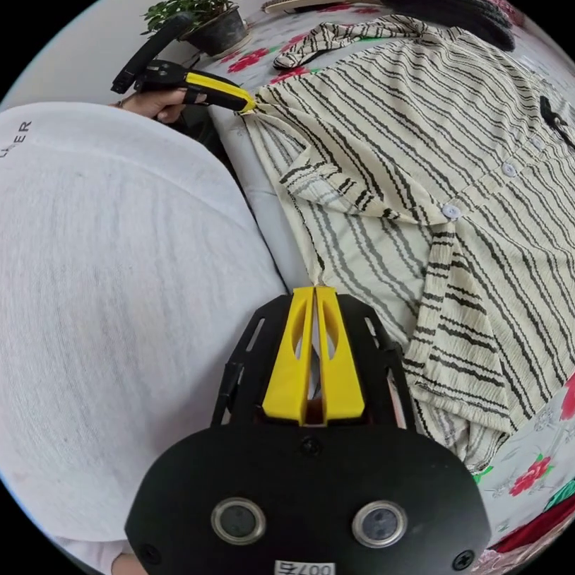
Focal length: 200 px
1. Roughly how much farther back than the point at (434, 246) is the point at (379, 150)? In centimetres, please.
2.7
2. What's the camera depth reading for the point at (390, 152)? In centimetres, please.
17.5
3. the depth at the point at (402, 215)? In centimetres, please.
16.5
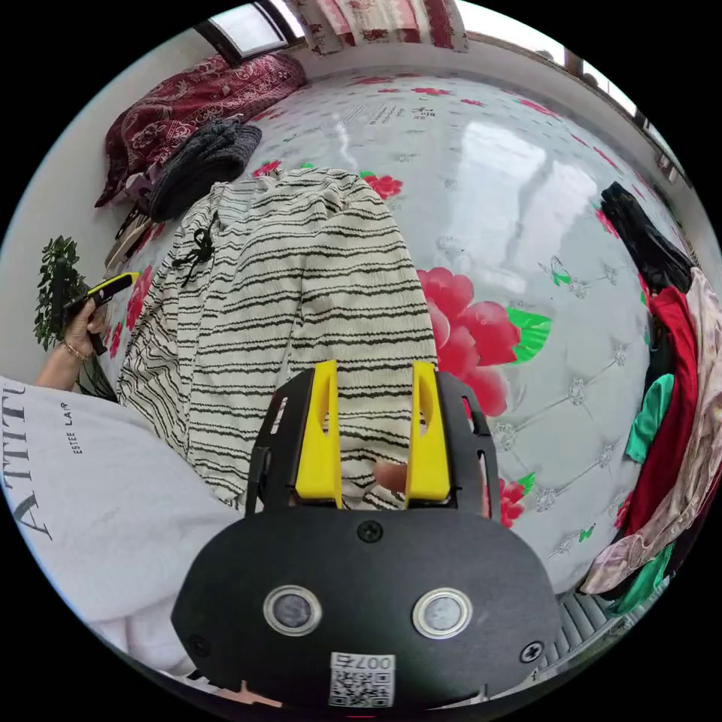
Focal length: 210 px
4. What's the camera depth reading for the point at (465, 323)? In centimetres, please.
24.0
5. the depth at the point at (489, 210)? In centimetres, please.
25.4
